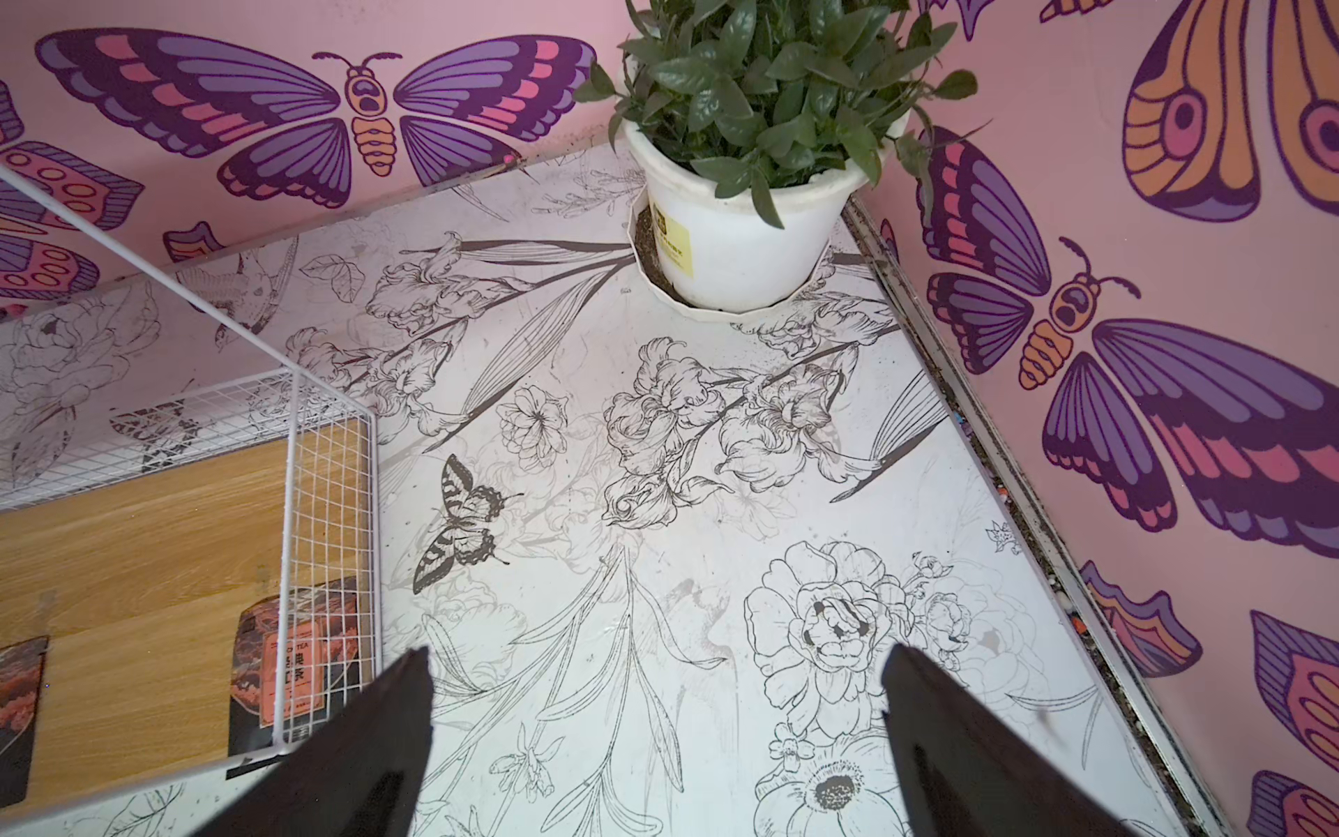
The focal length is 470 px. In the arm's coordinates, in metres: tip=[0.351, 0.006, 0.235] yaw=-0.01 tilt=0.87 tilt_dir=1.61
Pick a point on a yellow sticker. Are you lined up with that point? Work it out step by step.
Yellow sticker: pixel (671, 236)
Spot straight below the gripper: (682, 644)
Gap right in the picture: about -0.001 m
Gap up in the picture: about 0.238 m
Picture right, in the arm's axes = (cos(yaw), sin(yaw)) = (cos(-0.01), sin(-0.01)) = (1.000, -0.010)
Picture up, in the arm's axes = (-sin(yaw), cos(yaw)) = (0.010, 1.000)
Move = gap right * picture right + gap up * picture up = -0.001 * (1.000, -0.010) + 0.238 * (0.010, 1.000) = (0.001, 0.238) m
Goal = tip + move = (0.351, 0.006) + (0.001, 0.238) = (0.352, 0.244) m
Length of the move = sqrt(0.001^2 + 0.238^2) = 0.238 m
Lined up (within 0.02 m)? 0.238 >= 0.02, so no
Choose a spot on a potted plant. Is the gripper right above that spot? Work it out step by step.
Potted plant: pixel (769, 91)
Spot straight below the gripper: (682, 644)
Gap right in the picture: about 0.045 m
Gap up in the picture: about 0.209 m
Picture right, in the arm's axes = (cos(yaw), sin(yaw)) = (cos(-0.01), sin(-0.01)) = (1.000, -0.010)
Picture up, in the arm's axes = (-sin(yaw), cos(yaw)) = (0.010, 1.000)
Move = gap right * picture right + gap up * picture up = 0.045 * (1.000, -0.010) + 0.209 * (0.010, 1.000) = (0.047, 0.209) m
Goal = tip + move = (0.351, 0.006) + (0.047, 0.209) = (0.398, 0.215) m
Length of the move = sqrt(0.047^2 + 0.209^2) = 0.214 m
Lined up (within 0.02 m)? 0.214 >= 0.02, so no
